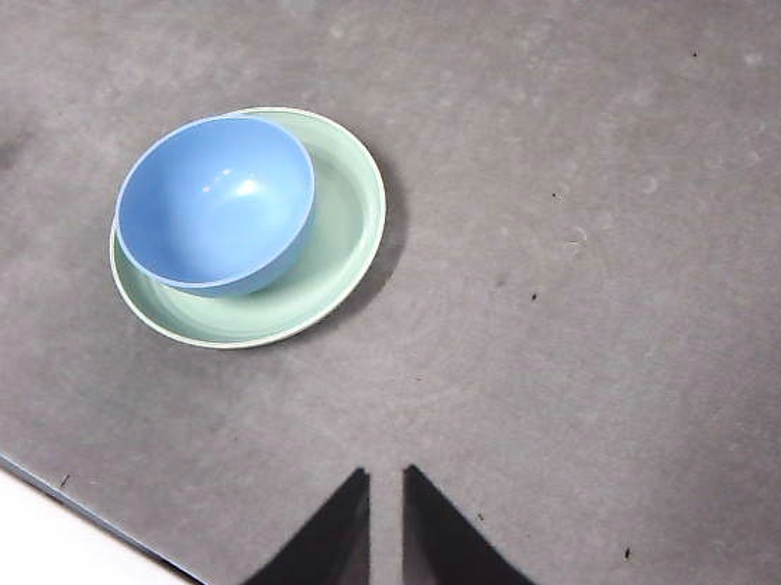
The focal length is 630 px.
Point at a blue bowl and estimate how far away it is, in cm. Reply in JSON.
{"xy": [213, 207], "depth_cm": 47.2}
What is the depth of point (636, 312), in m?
0.41
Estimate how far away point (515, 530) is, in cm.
36.6
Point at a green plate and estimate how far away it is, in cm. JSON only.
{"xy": [346, 238], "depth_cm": 45.0}
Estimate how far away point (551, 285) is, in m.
0.42
